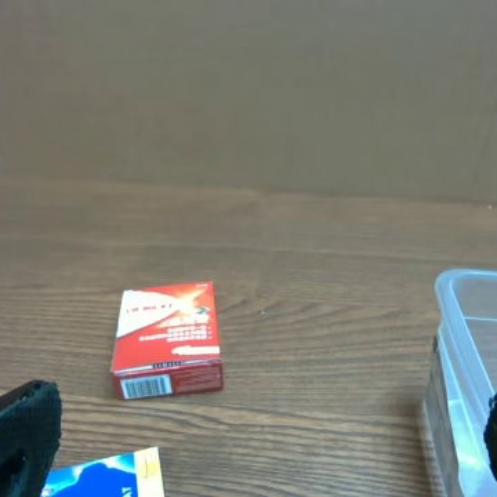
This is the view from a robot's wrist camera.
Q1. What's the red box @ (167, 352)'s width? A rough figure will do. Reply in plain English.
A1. About 0.07 m.

